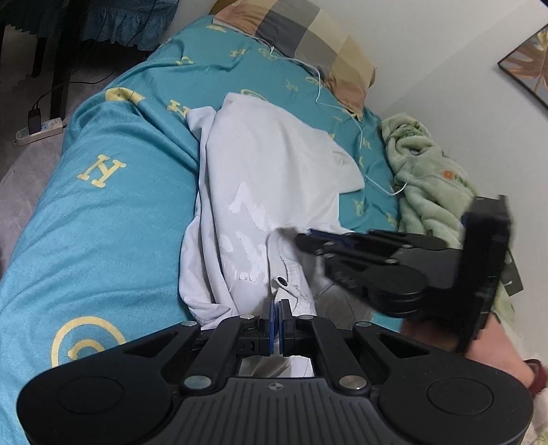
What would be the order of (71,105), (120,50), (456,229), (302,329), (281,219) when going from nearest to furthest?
1. (302,329)
2. (281,219)
3. (456,229)
4. (71,105)
5. (120,50)

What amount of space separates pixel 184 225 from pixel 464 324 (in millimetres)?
269

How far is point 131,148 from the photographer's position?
0.279 metres

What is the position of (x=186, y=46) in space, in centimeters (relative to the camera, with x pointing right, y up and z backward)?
(-19.4, 39.8, -47.3)

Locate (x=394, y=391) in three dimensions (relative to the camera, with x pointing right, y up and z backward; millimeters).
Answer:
(30, -41, -50)

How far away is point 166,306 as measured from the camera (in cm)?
21.6

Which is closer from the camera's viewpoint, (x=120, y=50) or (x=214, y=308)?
(x=214, y=308)

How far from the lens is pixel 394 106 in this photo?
1359 mm

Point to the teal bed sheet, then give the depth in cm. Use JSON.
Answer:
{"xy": [96, 225], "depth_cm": 21.3}

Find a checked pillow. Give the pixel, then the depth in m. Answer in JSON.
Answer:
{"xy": [310, 40], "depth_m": 0.849}

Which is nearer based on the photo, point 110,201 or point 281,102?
point 110,201

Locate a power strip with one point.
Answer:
(39, 128)

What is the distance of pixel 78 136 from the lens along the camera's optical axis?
0.886 ft

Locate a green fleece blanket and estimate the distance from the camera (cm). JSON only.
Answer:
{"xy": [429, 186], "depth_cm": 62.4}

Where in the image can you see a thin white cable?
(361, 137)

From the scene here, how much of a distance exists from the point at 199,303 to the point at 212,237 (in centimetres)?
6.3

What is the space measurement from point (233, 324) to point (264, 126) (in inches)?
12.29

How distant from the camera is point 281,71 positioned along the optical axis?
702 mm

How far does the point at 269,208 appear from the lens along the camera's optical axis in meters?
0.304

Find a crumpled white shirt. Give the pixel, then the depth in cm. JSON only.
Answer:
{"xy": [274, 171], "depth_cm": 33.2}

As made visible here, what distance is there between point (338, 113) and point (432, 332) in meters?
0.799

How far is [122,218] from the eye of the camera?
232 millimetres

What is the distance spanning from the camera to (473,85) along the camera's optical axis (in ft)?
2.962
